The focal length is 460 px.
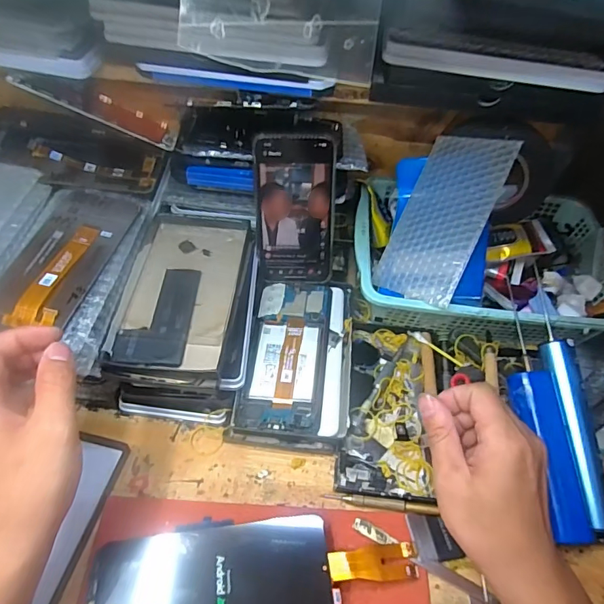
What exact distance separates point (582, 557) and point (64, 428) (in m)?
0.402

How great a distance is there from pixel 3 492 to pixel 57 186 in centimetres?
28.8

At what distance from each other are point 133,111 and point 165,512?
0.402 metres

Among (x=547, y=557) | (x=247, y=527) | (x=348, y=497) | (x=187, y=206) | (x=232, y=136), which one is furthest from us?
(x=187, y=206)

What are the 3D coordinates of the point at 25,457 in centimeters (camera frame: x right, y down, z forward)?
(-16.0, 9.0, 26.7)

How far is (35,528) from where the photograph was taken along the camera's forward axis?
26.5 centimetres

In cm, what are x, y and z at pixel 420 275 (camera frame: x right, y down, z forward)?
(11.3, -2.5, 44.0)

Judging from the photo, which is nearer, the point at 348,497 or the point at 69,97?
the point at 348,497

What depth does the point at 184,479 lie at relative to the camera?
391 millimetres

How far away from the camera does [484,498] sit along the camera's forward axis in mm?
297

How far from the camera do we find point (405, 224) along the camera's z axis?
1.530 feet

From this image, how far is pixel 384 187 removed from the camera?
1.787 ft

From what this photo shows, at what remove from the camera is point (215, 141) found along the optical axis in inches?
16.90

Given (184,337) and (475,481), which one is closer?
(475,481)

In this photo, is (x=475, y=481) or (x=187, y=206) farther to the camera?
(x=187, y=206)

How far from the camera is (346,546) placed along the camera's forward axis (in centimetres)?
35.8

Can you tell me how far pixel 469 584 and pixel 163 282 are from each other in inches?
13.91

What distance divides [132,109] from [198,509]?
0.406 m

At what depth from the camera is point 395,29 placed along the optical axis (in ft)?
1.171

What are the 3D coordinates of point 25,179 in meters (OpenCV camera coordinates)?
(-0.244, -0.108, 0.408)

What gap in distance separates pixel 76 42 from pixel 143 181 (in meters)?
0.120

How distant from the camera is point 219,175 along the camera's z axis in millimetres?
453

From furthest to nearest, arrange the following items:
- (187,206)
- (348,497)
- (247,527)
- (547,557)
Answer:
1. (187,206)
2. (348,497)
3. (247,527)
4. (547,557)
